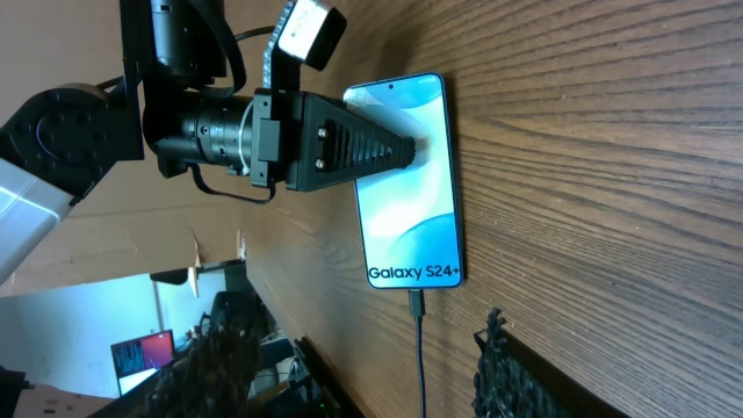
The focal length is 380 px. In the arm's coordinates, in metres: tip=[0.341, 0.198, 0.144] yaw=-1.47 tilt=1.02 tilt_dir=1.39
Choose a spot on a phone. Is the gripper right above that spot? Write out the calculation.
Phone: pixel (406, 197)
Spot straight below the gripper: (646, 247)
Error right in the image ≈ -0.147 m
Error up in the image ≈ 0.006 m
Image right, in the arm's axes = (cos(yaw), sin(yaw)) = (cos(-1.47), sin(-1.47)) = (0.101, -0.995)
Image up, in the arm's axes = (-sin(yaw), cos(yaw)) = (0.995, 0.101)
Move = error right × image right + error up × image up = -0.147 × (0.101, -0.995) + 0.006 × (0.995, 0.101) = (-0.009, 0.147) m
Target = tip + move = (0.341, 0.198) + (-0.009, 0.147) = (0.332, 0.345) m
Length of the move = √((-0.009)² + 0.147²) = 0.147 m
Lined up (within 0.02 m)? 0.147 ≥ 0.02, so no
